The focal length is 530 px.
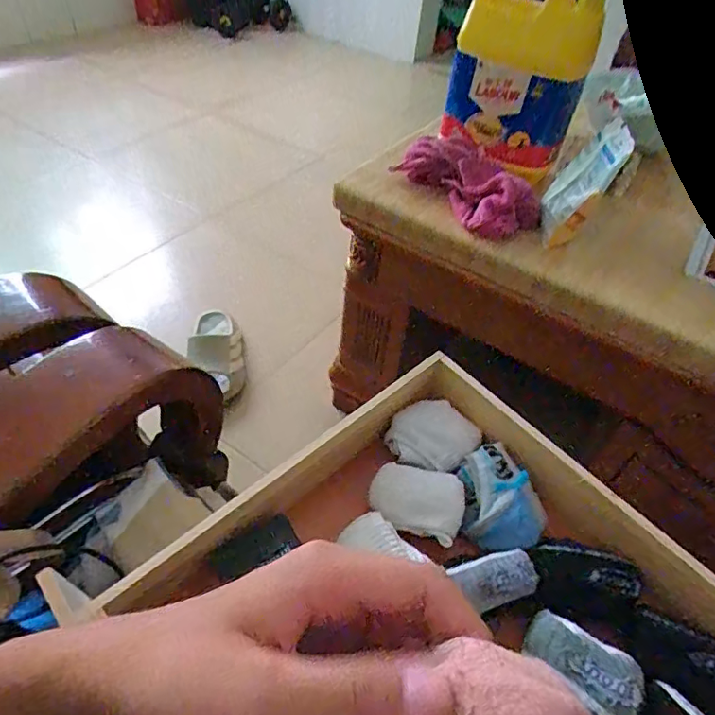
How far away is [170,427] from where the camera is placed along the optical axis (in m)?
0.624

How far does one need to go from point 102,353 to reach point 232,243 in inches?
51.17

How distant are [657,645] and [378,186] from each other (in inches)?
30.49

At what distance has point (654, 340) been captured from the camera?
723mm

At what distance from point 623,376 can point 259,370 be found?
1018mm

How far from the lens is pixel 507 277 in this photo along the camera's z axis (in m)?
0.815

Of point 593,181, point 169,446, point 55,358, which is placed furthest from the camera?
point 593,181

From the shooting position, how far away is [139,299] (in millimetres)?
1626

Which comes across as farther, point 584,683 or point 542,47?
point 542,47

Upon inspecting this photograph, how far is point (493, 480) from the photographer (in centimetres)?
49.3

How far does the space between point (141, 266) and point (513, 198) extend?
1283 mm

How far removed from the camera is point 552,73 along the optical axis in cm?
80.0

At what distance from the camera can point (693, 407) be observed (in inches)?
29.96

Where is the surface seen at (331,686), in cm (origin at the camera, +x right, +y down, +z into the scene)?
(-0.9, 11.5, 18.5)

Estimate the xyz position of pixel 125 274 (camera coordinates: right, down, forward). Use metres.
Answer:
(-0.724, -0.258, 1.655)

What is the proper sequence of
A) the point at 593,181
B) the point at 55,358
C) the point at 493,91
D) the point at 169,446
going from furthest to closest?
the point at 493,91, the point at 593,181, the point at 169,446, the point at 55,358

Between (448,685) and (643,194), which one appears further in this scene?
(643,194)

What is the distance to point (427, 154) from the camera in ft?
2.866

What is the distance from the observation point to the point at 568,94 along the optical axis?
79.9 centimetres

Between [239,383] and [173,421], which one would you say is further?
[239,383]

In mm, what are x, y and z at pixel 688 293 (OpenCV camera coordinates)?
(473, -91, 757)

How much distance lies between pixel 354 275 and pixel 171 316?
2.690 ft

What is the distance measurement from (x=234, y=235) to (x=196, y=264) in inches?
7.11
